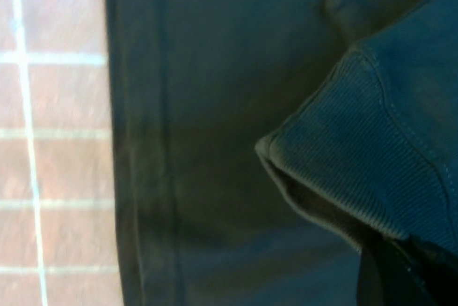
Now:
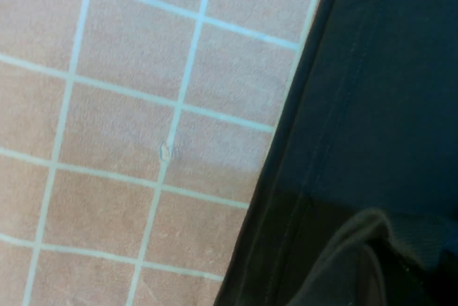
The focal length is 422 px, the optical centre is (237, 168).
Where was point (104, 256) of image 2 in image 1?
out of view
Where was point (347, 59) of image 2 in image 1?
out of view
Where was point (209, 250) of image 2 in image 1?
[91, 106]
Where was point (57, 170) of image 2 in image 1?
out of view
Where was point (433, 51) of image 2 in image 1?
out of view
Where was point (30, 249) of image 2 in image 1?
out of view
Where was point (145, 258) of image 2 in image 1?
[33, 127]
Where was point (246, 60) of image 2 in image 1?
out of view
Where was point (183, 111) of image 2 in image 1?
out of view
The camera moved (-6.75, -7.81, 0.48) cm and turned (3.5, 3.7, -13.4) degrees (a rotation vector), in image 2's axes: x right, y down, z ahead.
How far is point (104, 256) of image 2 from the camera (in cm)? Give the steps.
In image 1: out of view, so can't triangulate
Depth by eye: about 20.6 cm
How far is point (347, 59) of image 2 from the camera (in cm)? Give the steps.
In image 1: out of view, so can't triangulate
Depth by eye: about 19.8 cm
